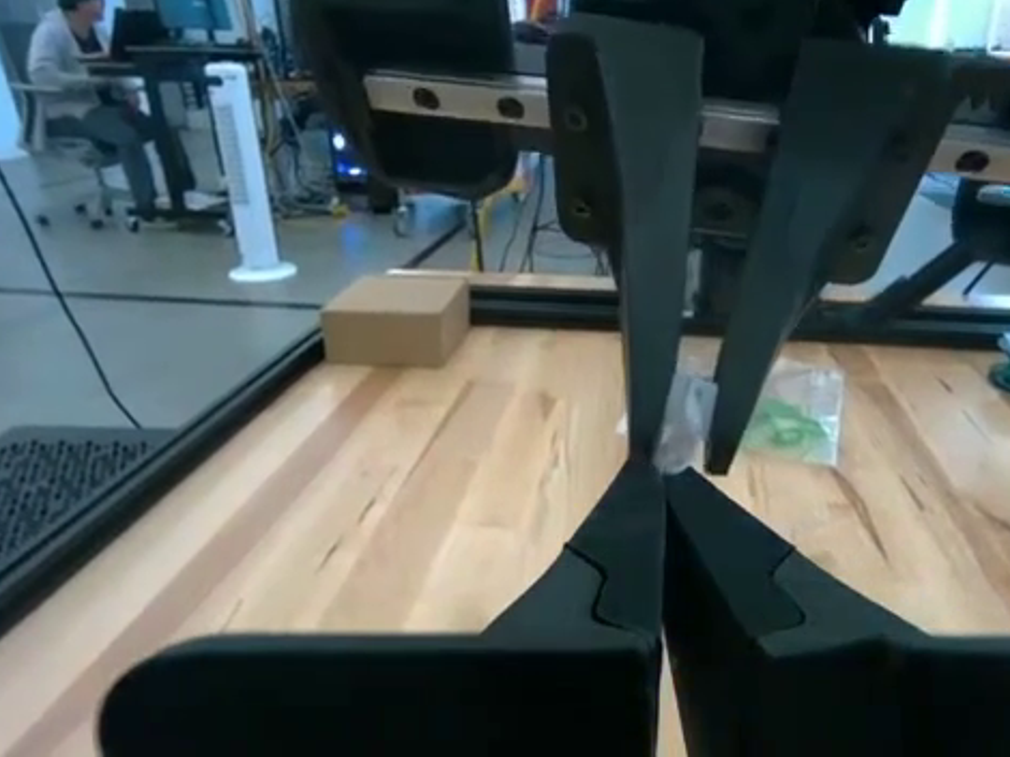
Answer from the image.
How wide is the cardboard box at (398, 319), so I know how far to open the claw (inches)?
Looks like 4.9 inches.
